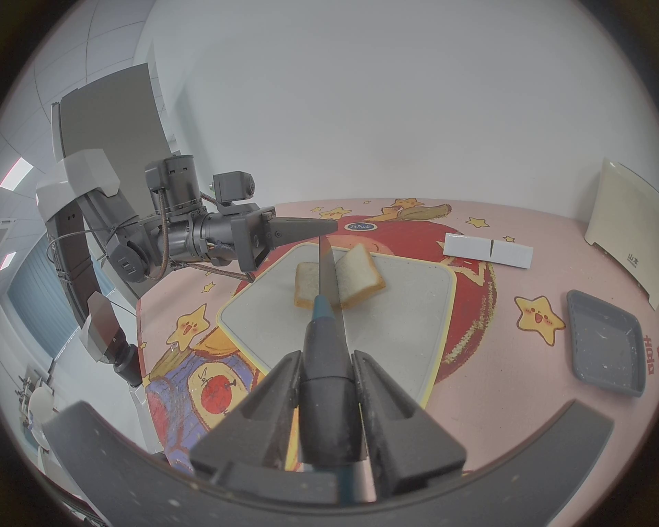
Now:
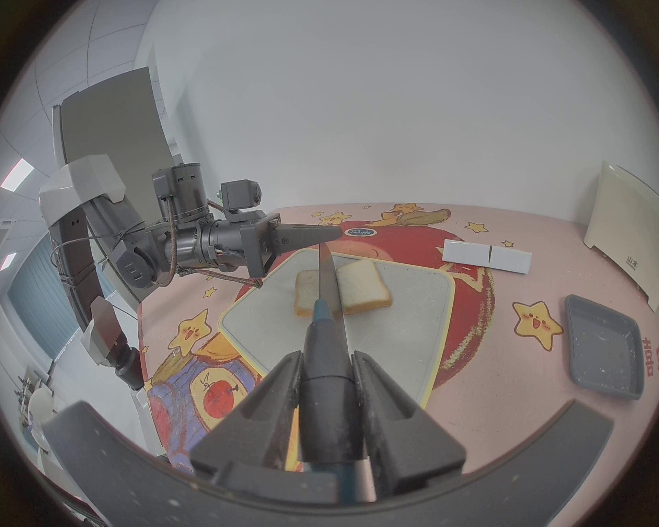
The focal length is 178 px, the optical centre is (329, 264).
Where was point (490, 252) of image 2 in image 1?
[492, 246]
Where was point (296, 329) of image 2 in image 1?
[295, 324]
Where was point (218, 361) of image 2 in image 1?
[216, 356]
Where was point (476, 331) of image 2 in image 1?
[478, 325]
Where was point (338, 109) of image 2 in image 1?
[338, 104]
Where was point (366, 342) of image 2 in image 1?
[365, 336]
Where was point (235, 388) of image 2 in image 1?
[233, 383]
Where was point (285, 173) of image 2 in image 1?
[285, 169]
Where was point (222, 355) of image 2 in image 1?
[220, 350]
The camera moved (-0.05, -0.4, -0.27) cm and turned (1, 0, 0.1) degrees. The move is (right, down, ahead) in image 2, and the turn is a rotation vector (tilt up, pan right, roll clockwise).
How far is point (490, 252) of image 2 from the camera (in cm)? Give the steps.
Same point in image 1: (492, 246)
Lens distortion: too large to triangulate
Depth ≈ 15.9 cm
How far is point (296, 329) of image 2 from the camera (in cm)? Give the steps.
Same point in image 1: (295, 324)
Lens distortion: small
Corrected for the turn = (295, 324) rotated by (-1, 0, -0.1) degrees = (295, 328)
Shift in x = 295 - 296 = -1 px, too small to triangulate
Depth ≈ 17.2 cm
